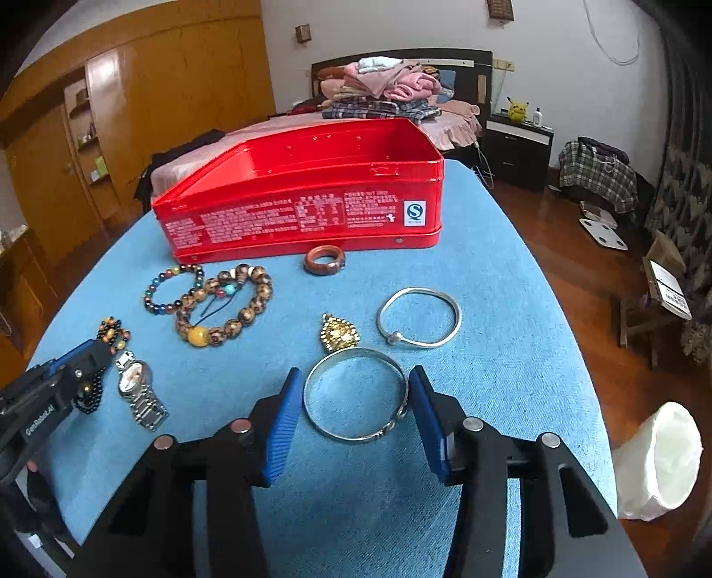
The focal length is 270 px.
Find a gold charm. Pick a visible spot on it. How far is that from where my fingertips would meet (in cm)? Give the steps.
Where the fingertips would meet: at (358, 378), depth ~ 12.9 cm
Gold charm: at (339, 334), depth ~ 14.5 cm
Ahead = object depth - fingertip depth = 14.5 - 12.9 = 1.6 cm
Right of the fingertips ~ -1.0 cm
Down from the fingertips ~ -2.0 cm
Straight-line distance = sqrt(ahead**2 + right**2 + down**2) = sqrt(1.6**2 + (-1.0)**2 + (-2.0)**2) = 2.7 cm
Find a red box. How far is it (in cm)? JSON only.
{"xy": [359, 183], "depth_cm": 16.5}
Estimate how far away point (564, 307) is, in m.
0.78
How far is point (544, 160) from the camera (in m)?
1.29
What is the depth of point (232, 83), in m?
2.27
